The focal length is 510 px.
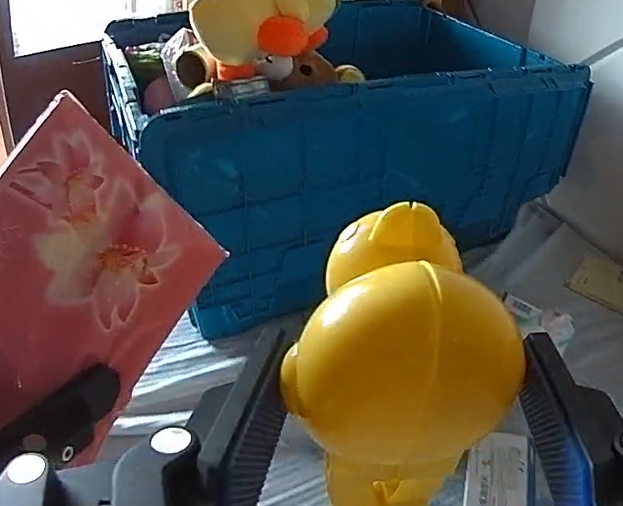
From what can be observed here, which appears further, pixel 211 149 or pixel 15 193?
pixel 211 149

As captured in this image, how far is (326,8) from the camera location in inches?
17.78

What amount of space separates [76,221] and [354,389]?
10.0 cm

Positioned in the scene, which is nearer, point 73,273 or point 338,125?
point 73,273

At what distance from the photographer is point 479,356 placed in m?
0.099

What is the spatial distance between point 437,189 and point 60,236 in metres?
0.468

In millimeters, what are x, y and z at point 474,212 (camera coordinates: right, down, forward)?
(201, -50, 608)

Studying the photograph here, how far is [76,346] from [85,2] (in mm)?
1884

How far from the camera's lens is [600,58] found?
681 millimetres

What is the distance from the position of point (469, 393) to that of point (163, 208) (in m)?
0.117

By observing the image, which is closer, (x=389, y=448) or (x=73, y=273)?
(x=389, y=448)

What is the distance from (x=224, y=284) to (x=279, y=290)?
0.210ft

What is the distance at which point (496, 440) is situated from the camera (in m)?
0.480

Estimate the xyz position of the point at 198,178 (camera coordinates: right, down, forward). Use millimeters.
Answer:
(-96, -60, 419)

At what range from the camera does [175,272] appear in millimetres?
177

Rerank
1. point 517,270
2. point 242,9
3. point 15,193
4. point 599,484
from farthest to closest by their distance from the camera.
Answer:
point 517,270
point 242,9
point 15,193
point 599,484

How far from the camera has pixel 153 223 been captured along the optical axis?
0.167 meters

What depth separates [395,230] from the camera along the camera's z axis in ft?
0.390

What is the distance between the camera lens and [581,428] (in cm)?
7.9

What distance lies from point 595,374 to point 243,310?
16.98 inches

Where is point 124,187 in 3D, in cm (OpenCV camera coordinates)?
(-6.1, -2.0, 15.8)

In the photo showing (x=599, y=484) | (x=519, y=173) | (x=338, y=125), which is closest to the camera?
(x=599, y=484)

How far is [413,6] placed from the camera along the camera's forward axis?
84.2 cm
